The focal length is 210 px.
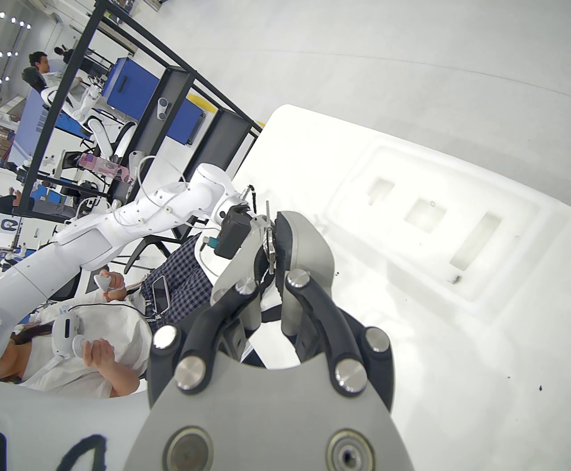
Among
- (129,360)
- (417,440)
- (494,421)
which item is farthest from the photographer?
(129,360)

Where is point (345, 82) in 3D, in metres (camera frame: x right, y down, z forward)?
(0.391, -0.912, 1.318)

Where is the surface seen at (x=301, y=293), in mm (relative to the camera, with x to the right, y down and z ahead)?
(7, 25, 80)

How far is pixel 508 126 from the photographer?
79.3 centimetres

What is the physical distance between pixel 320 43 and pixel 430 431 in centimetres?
207.2

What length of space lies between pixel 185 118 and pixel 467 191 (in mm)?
2637

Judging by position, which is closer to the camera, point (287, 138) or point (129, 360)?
point (287, 138)

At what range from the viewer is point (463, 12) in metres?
0.968

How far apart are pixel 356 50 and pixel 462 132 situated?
0.891 metres

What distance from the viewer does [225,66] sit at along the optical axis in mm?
2291

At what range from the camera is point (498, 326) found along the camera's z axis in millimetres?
301

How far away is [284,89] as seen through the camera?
5.372 ft

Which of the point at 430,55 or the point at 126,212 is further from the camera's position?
the point at 430,55

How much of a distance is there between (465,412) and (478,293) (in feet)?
0.626

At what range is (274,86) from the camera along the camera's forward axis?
1.725 m

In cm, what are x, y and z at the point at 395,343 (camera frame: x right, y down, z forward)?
(20.4, 21.2, 37.9)

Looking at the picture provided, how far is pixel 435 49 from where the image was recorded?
102.6 centimetres

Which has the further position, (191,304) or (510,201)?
(191,304)

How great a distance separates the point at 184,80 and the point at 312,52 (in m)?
1.127

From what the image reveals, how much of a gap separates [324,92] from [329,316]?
163.8 cm

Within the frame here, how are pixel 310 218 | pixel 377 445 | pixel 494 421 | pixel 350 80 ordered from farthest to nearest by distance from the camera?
pixel 350 80 > pixel 310 218 > pixel 494 421 > pixel 377 445

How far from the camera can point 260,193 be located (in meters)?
0.672

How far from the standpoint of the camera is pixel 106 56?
3071 millimetres
